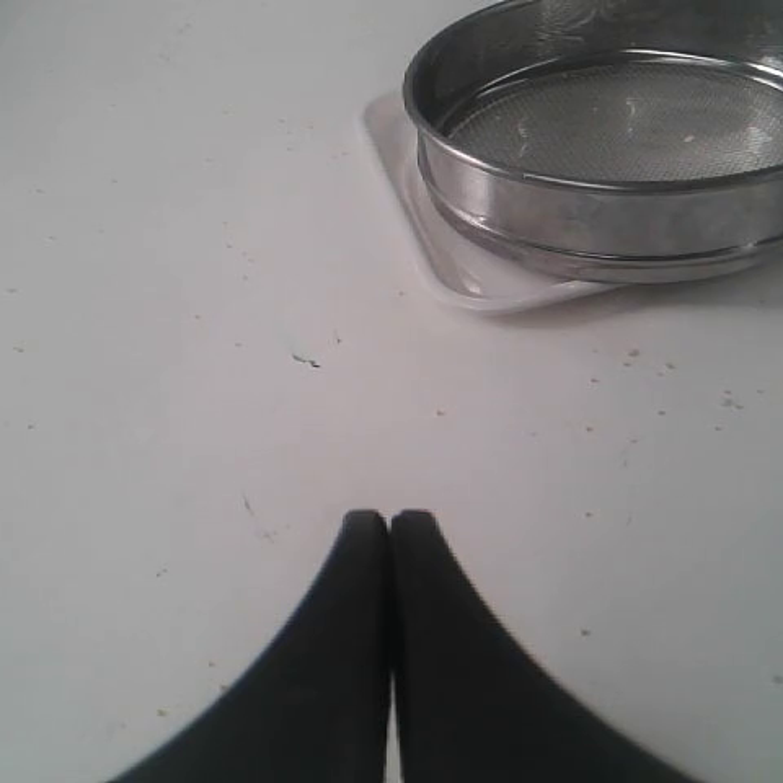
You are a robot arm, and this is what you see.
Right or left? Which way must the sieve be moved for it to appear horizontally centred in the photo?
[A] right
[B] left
B
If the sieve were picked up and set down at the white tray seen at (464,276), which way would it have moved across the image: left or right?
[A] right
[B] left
B
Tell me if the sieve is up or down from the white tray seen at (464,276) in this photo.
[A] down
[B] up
B
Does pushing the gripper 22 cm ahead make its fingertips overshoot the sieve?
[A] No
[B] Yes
A
